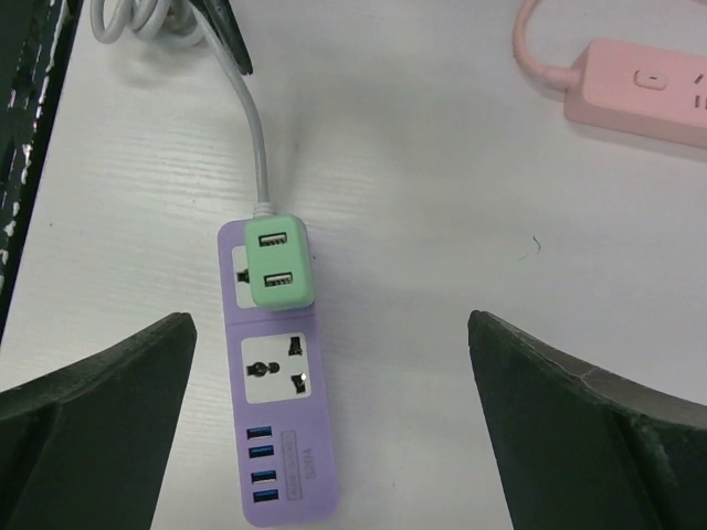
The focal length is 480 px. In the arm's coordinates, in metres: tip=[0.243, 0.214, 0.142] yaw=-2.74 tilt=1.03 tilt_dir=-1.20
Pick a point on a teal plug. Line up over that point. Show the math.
Teal plug: pixel (275, 232)
Going straight down, the gripper lands at: (318, 327)
Error right in the image: about -0.020 m
Error up in the image: about 0.040 m
Image right, in the arm's axes = (cos(yaw), sin(yaw)) = (cos(-2.74), sin(-2.74)) = (-0.920, -0.391)
Image up, in the arm's axes = (-sin(yaw), cos(yaw)) = (0.391, -0.920)
Move = error right * image right + error up * image up = -0.020 * (-0.920, -0.391) + 0.040 * (0.391, -0.920) = (0.034, -0.029) m
Goal = tip + move = (0.243, 0.214) + (0.034, -0.029) = (0.277, 0.185) m
Length of the move = sqrt(0.034^2 + (-0.029)^2) = 0.045 m
Lined up to begin with (within 0.02 m)? 0.045 >= 0.02, so no
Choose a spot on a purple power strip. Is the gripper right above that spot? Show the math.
Purple power strip: pixel (288, 477)
Going straight down, the gripper lands at: (318, 327)
Error right in the image: about -0.015 m
Error up in the image: about -0.076 m
Image right, in the arm's axes = (cos(yaw), sin(yaw)) = (cos(-2.74), sin(-2.74)) = (-0.920, -0.391)
Image up, in the arm's axes = (-sin(yaw), cos(yaw)) = (0.391, -0.920)
Move = error right * image right + error up * image up = -0.015 * (-0.920, -0.391) + (-0.076) * (0.391, -0.920) = (-0.016, 0.076) m
Goal = tip + move = (0.243, 0.214) + (-0.016, 0.076) = (0.227, 0.290) m
Length of the move = sqrt((-0.016)^2 + 0.076^2) = 0.078 m
Lined up (within 0.02 m)? 0.078 >= 0.02, so no
